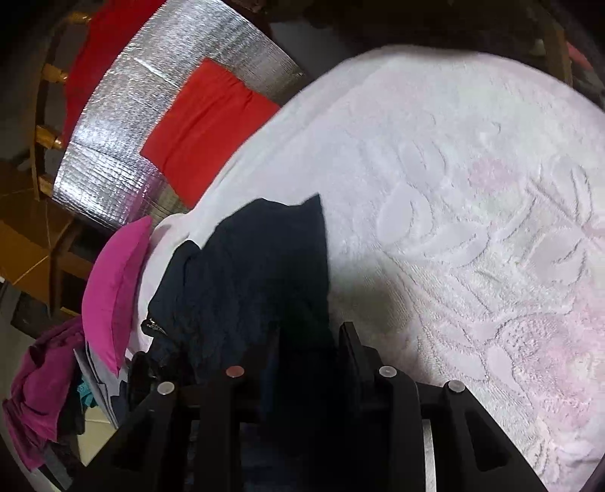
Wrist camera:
the spot at [334, 122] camera depth = 27.5 cm
the spot at [373, 123] camera depth = 22.4 cm
the spot at [359, 287] camera depth = 16.0 cm
the spot at [257, 130] camera depth = 49.1 cm
